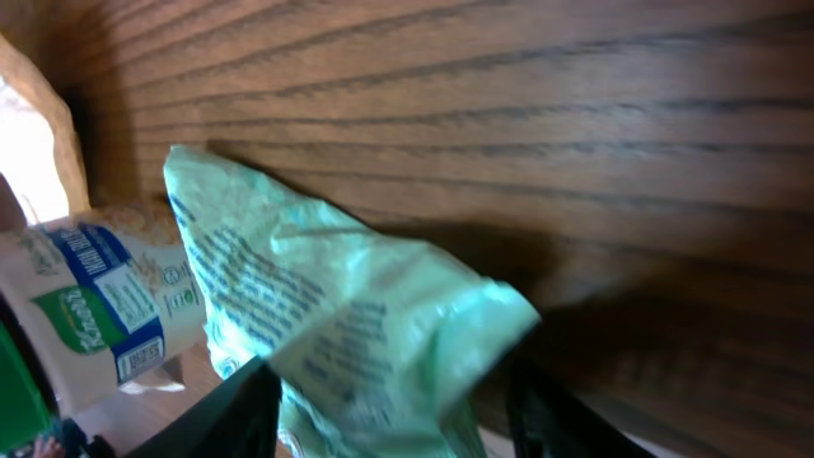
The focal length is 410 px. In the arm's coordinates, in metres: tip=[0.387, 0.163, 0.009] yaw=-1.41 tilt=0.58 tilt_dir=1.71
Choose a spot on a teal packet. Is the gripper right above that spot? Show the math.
Teal packet: at (379, 326)
Spot straight below the gripper: (402, 378)
Offset right in the image ~ -0.003 m
Offset up in the image ~ 0.018 m
Image right, in the arm's axes = (cos(yaw), sin(yaw)) = (cos(-1.41), sin(-1.41)) = (0.160, -0.987)
Image up, in the arm's axes = (-sin(yaw), cos(yaw)) = (0.987, 0.160)
Move = offset right * image right + offset up * image up = -0.003 * (0.160, -0.987) + 0.018 * (0.987, 0.160) = (0.017, 0.006) m
Target = tip + move = (0.387, 0.163) + (0.017, 0.006) = (0.404, 0.169) m
Distance to move = sqrt(0.017**2 + 0.006**2) = 0.018 m
Lined up (within 0.02 m)? 0.018 < 0.02, so yes
